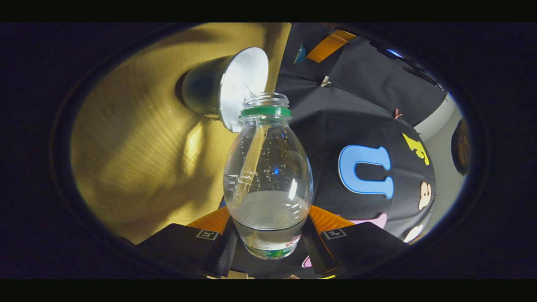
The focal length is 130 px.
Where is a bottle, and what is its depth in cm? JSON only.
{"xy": [267, 170], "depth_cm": 7.7}
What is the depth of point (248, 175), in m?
0.078
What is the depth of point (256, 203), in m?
0.078
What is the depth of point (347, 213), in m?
0.396
